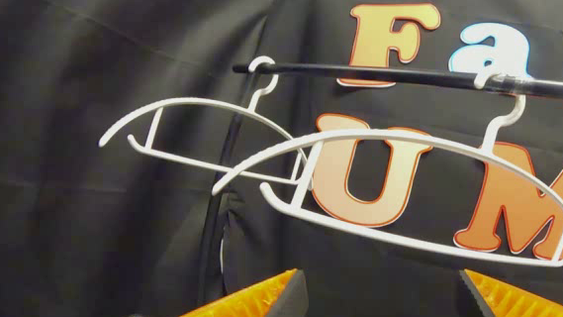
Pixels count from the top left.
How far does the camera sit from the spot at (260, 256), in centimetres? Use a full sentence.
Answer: The estimated depth of the spot at (260, 256) from the camera is 96.6 centimetres.
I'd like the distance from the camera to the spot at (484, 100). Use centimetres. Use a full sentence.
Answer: The spot at (484, 100) has a depth from the camera of 65.1 centimetres.
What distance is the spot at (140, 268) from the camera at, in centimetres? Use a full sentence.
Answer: The spot at (140, 268) has a depth from the camera of 77.6 centimetres.
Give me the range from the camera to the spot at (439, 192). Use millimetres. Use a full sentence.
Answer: The estimated depth of the spot at (439, 192) from the camera is 695 millimetres.
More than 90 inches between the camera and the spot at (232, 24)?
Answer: no
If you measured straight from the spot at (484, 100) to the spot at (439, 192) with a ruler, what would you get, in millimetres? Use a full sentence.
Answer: The distance separating the spot at (484, 100) and the spot at (439, 192) is roughly 291 millimetres.
